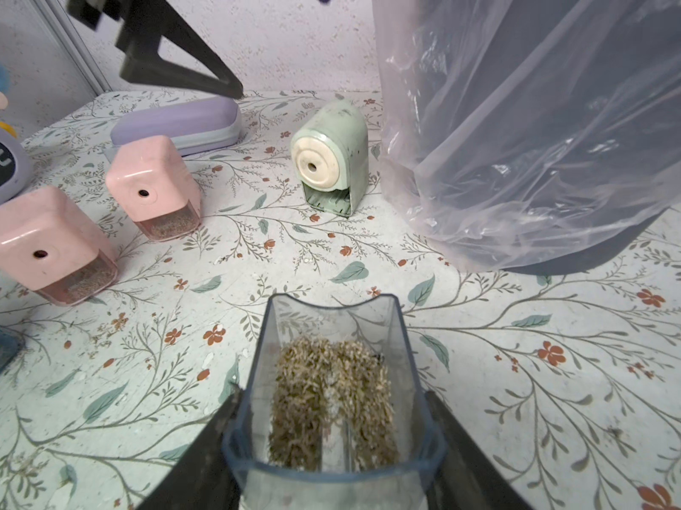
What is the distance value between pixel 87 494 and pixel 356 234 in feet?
0.841

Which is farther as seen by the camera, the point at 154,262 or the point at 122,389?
the point at 154,262

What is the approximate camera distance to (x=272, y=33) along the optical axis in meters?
0.501

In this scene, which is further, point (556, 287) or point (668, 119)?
point (556, 287)

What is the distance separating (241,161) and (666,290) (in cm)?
44.1

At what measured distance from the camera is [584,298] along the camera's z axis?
0.722 feet

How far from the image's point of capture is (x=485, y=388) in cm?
18.9

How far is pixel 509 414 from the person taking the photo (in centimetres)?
17.9

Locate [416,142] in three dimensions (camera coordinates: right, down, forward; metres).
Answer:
(0.052, -0.073, 0.198)

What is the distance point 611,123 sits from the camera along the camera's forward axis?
125 mm

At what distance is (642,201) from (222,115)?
431 mm

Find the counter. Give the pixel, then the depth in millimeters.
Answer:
(546,398), 183 millimeters

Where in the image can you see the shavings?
[308, 389]

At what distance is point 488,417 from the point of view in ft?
0.588

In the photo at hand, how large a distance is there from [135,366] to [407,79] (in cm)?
27.7

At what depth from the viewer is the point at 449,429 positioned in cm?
8.0

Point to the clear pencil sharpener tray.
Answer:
(330, 316)

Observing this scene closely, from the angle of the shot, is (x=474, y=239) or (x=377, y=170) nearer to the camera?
(x=474, y=239)

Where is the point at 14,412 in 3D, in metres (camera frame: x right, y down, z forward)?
(-0.240, 0.108, 0.206)

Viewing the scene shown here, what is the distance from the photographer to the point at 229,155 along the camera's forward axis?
40.1 centimetres
